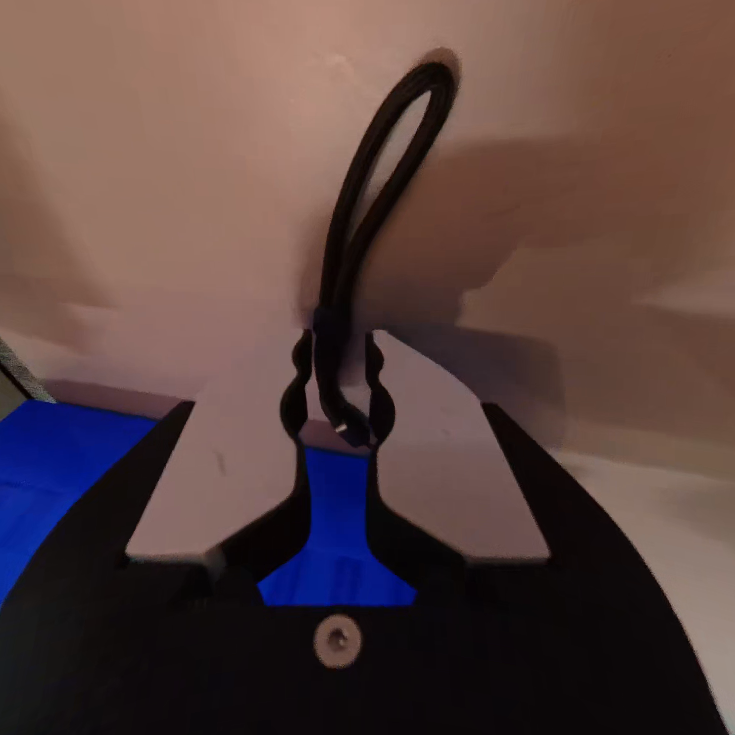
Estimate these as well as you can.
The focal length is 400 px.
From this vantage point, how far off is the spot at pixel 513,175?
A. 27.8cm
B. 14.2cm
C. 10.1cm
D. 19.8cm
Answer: C.
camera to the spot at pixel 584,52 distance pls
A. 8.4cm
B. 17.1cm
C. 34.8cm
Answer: A.
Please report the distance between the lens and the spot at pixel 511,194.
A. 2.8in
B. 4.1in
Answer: B.
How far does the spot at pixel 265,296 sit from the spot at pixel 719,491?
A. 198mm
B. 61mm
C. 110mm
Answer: A.
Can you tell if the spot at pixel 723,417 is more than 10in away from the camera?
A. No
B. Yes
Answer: A.
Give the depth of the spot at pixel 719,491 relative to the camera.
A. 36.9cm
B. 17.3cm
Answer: B.
